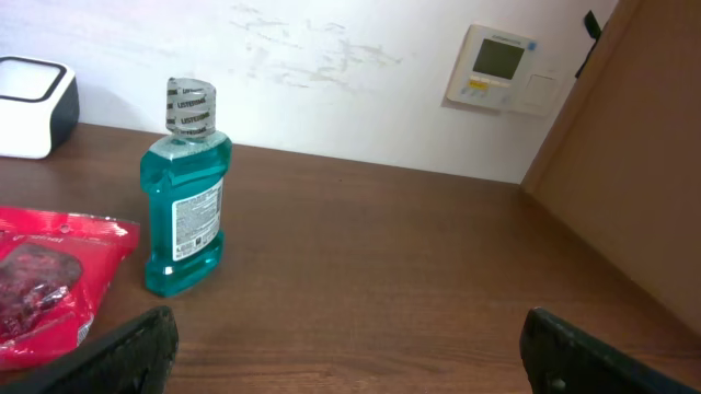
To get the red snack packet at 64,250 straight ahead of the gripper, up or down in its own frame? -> down
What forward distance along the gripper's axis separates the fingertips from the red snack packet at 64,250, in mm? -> 153
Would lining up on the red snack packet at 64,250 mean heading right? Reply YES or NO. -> NO.
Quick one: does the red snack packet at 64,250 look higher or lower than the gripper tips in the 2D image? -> Higher.
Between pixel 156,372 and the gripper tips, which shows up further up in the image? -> The gripper tips.
